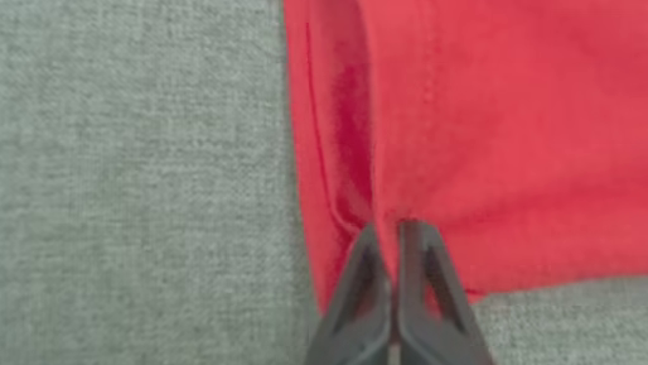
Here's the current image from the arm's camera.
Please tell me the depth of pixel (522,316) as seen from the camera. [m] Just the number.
0.109

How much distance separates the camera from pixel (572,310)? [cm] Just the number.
11.1

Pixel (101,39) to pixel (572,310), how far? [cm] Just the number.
9.8

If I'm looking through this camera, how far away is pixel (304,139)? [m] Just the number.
0.112

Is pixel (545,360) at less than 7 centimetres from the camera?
no

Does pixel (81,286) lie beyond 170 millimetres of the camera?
no

